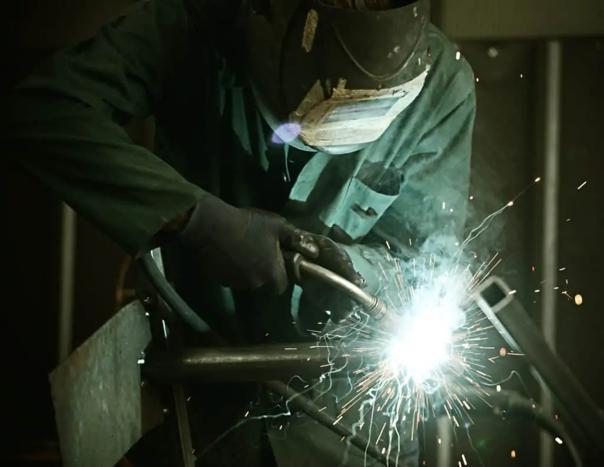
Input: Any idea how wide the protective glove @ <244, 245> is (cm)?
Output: 15
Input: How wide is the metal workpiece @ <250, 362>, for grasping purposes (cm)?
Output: 6
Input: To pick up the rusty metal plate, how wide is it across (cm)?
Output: 20
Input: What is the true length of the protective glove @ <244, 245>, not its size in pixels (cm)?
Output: 25
